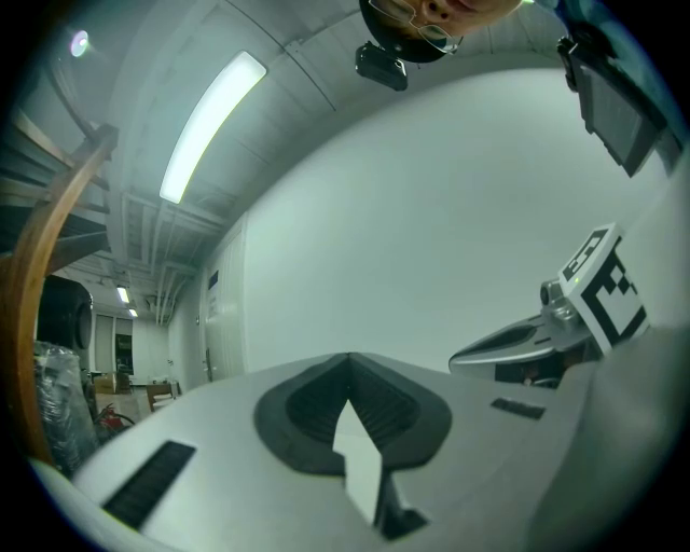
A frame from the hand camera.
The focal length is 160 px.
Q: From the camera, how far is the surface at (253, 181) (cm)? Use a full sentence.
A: Along the camera's viewing axis, the surface at (253, 181) is 104.2 centimeters out.
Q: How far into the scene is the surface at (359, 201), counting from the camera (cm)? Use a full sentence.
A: From the lens, the surface at (359, 201) is about 51.3 centimeters away.
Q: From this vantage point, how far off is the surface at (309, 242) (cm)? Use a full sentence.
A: The range from the camera to the surface at (309, 242) is 59.3 centimeters.
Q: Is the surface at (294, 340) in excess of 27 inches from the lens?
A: no
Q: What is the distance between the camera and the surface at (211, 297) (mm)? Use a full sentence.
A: The camera is separated from the surface at (211, 297) by 1061 millimeters.
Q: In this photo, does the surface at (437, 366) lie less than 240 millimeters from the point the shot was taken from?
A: no
